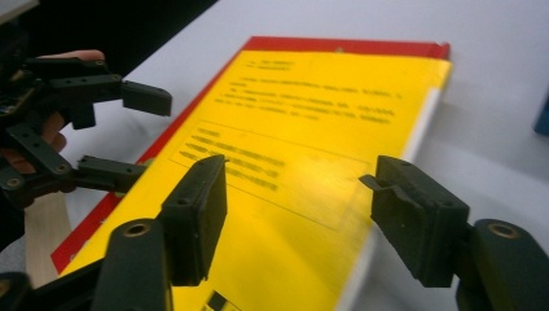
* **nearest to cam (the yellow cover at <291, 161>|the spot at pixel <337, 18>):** the yellow cover at <291, 161>
